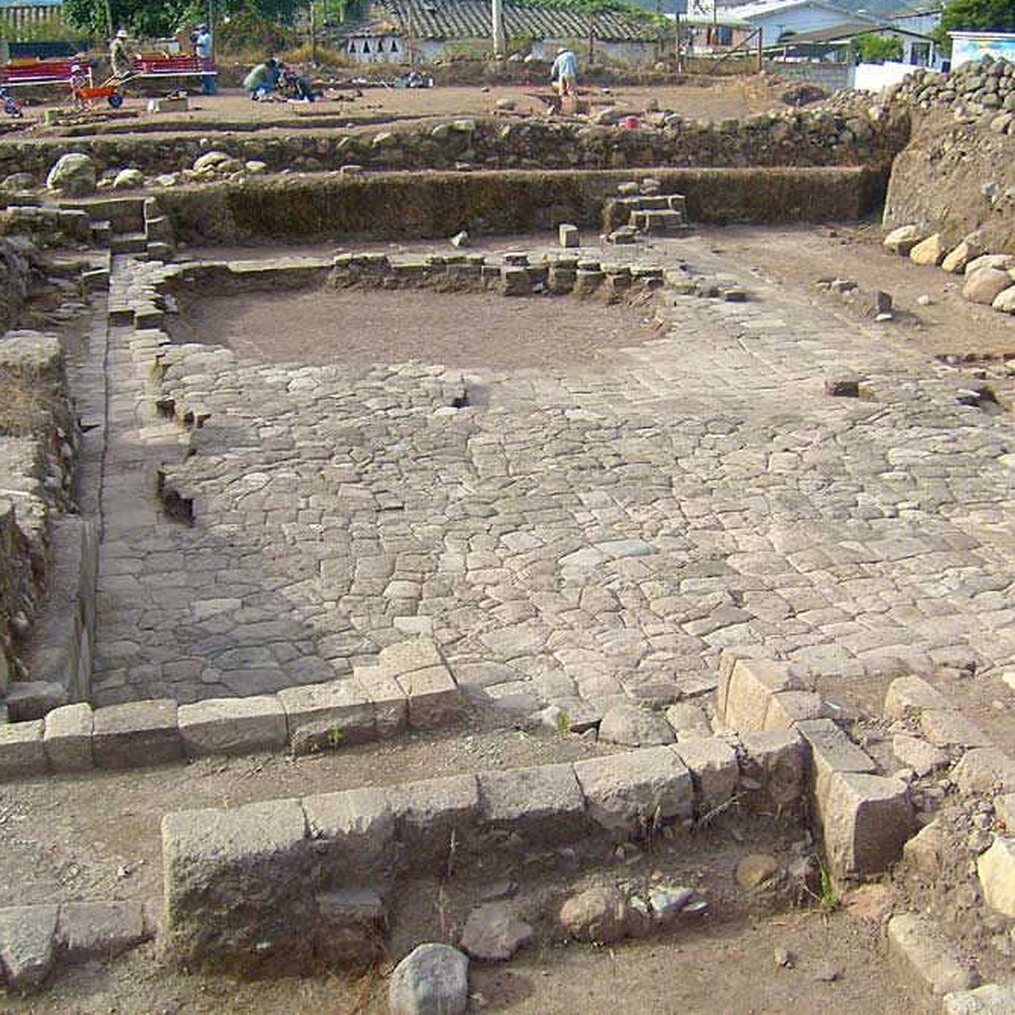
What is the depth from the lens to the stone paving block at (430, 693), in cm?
471.5
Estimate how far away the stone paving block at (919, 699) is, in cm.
449.2
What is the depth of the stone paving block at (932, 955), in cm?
345.2
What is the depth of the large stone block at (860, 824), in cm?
378.7
